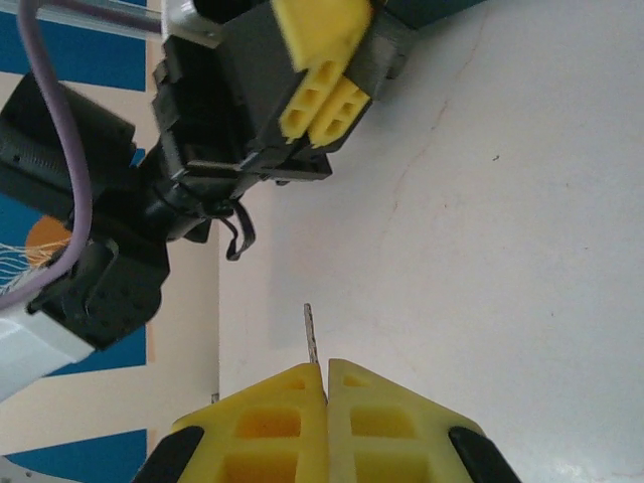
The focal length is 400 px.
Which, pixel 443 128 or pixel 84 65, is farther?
pixel 84 65

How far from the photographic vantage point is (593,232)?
0.138 m

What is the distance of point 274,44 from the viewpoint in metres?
0.167

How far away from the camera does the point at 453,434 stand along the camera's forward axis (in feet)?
0.203

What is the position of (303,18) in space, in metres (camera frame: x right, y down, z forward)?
(-0.007, -0.090, 0.159)

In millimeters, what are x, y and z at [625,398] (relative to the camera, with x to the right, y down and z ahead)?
(101, 52, 129)

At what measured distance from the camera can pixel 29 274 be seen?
277mm

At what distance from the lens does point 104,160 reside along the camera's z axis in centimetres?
22.5

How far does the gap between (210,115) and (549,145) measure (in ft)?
0.486

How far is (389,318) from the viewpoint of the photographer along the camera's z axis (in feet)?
0.820

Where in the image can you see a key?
(310, 332)

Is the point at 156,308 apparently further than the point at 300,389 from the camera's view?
Yes

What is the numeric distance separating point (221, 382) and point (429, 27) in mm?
682

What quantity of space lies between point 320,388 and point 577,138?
13.3 centimetres

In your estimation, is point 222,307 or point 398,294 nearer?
point 398,294

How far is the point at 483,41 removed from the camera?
183 millimetres

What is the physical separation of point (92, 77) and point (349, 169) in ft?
2.113

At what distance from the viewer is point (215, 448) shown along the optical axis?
5.8 cm
